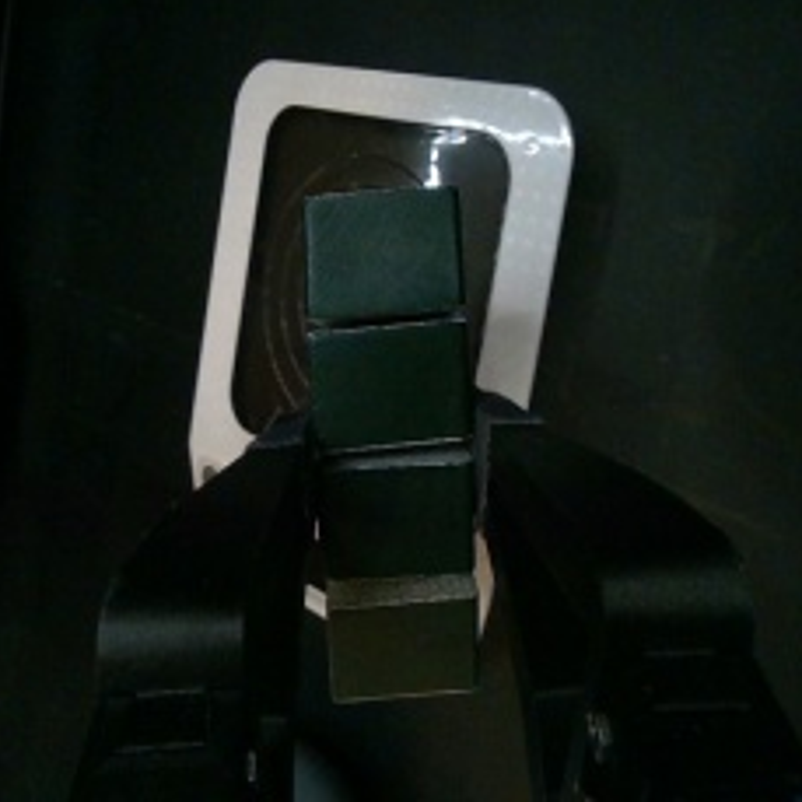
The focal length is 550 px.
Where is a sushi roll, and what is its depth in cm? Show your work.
Pixel: (386, 274)
Edges: (308, 257), (458, 251)
Span in pixels = sqrt((458 - 308)^2 + (257 - 251)^2) = 150 px
Actual span: about 3.5 cm
Depth = focal length * actual span / span in pixels = 550 * 3.5 / 150 = 12.8 cm
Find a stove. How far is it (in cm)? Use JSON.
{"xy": [527, 138], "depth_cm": 20.4}
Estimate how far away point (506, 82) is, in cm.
23.0
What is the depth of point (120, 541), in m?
0.338
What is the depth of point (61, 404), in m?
0.366
